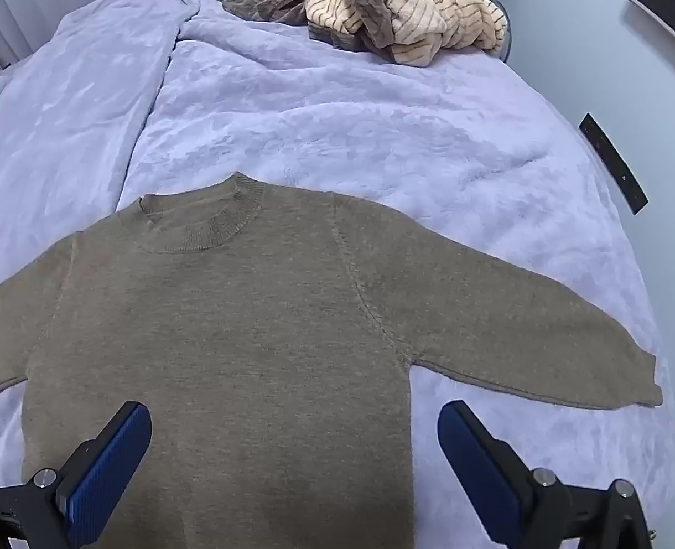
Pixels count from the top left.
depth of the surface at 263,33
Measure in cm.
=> Looks like 51.9cm.
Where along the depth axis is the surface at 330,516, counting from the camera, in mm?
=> I'd say 232mm.
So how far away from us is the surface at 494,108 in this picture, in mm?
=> That's 461mm.
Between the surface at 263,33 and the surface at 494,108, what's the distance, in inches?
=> ~17.0in
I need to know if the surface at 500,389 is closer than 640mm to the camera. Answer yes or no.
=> Yes
